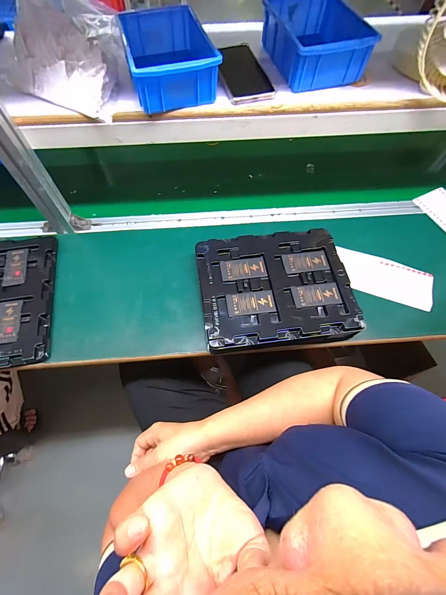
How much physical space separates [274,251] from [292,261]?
0.039 m

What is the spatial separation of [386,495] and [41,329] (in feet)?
1.798

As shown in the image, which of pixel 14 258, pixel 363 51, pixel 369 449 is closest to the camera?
pixel 369 449

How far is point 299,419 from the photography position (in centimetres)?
38.3

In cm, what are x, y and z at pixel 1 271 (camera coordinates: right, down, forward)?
(-45.5, -5.4, 55.0)

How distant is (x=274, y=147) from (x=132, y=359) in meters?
0.597

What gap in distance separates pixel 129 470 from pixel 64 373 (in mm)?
831

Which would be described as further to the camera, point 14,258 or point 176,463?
point 14,258

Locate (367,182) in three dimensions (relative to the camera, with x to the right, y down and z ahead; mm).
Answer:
(373, -299, 752)

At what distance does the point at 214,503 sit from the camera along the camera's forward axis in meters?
0.213

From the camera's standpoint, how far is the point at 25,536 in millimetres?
986

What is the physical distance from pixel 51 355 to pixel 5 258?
0.798ft

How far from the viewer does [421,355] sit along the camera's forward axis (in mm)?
951

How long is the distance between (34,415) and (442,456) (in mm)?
1193

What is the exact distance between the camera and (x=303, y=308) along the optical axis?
50.8cm

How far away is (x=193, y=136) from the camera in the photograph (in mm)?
499

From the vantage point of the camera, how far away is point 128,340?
20.67 inches

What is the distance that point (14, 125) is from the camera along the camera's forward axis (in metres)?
0.439

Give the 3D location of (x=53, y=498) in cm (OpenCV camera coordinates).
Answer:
(-67.6, 79.6, 106.1)

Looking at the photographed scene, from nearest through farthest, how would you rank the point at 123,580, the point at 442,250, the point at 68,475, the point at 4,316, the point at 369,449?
1. the point at 123,580
2. the point at 369,449
3. the point at 4,316
4. the point at 442,250
5. the point at 68,475

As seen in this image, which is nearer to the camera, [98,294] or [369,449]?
[369,449]

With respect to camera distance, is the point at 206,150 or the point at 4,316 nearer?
the point at 4,316

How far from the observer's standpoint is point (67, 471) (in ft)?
3.604
